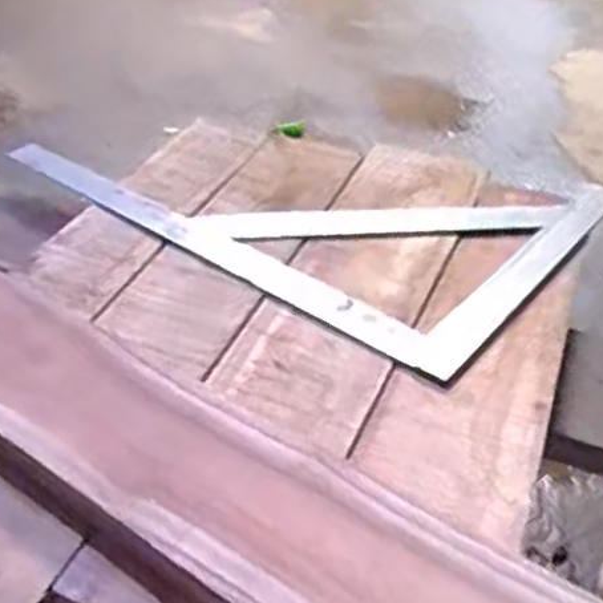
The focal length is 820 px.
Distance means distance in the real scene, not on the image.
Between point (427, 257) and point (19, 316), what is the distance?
397 millimetres

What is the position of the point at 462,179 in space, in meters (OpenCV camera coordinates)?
(0.189, -0.143, 0.964)

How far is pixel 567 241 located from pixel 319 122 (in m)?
1.577

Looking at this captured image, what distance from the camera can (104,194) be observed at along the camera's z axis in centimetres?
88.8

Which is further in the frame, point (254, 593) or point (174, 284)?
point (174, 284)

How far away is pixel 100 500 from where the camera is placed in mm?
538

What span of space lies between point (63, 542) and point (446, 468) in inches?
11.00

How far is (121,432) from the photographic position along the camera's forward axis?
61.4 cm

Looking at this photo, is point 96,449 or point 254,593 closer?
point 254,593

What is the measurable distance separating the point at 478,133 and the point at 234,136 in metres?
1.381

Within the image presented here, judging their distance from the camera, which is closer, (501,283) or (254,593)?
(254,593)

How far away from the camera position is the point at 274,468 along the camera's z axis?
0.580m

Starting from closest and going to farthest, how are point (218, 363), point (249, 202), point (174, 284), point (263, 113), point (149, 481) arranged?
1. point (149, 481)
2. point (218, 363)
3. point (174, 284)
4. point (249, 202)
5. point (263, 113)

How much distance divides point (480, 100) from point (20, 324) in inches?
77.63

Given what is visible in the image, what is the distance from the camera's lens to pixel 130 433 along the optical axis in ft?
2.013

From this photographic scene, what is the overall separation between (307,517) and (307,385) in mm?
143

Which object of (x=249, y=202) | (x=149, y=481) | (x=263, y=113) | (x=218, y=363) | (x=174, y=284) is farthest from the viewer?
(x=263, y=113)

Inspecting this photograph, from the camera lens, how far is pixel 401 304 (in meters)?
0.767

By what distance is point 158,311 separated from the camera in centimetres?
74.5

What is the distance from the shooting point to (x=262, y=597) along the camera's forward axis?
49.8cm

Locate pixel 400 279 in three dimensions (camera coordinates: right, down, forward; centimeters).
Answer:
(9.5, -2.2, 79.5)

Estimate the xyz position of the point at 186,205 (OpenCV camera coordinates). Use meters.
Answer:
(-0.127, -0.106, 0.893)

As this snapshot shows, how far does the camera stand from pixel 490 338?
0.736m
